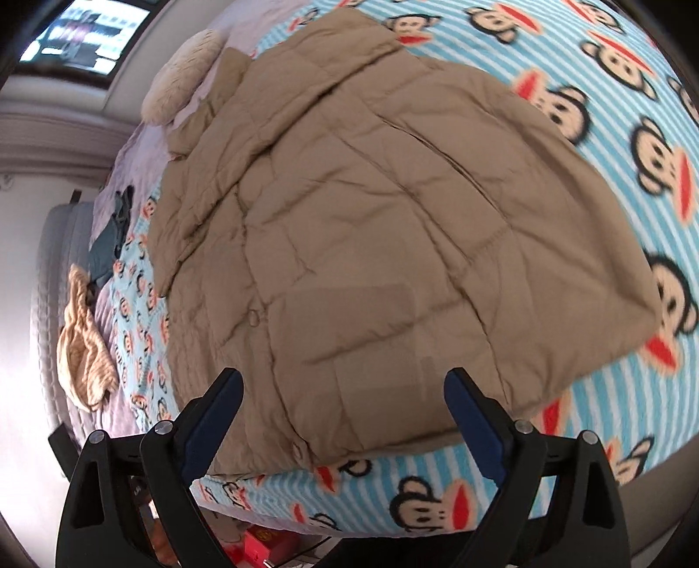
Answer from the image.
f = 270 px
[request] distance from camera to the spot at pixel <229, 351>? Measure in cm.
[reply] around 25.4cm
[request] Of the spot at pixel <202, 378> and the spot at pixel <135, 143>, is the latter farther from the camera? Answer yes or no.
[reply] yes
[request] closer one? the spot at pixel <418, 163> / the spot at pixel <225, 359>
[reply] the spot at pixel <418, 163>
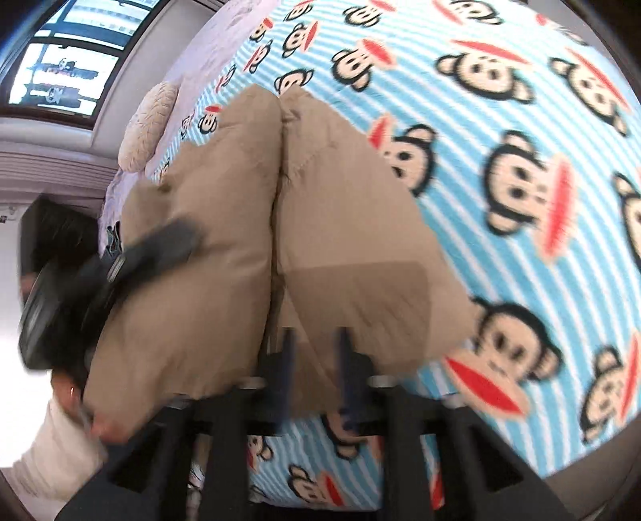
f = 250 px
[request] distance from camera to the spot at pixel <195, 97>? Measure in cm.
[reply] around 44.0cm
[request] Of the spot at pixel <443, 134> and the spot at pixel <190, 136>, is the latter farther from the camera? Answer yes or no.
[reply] yes
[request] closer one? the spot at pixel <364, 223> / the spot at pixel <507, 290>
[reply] the spot at pixel <507, 290>
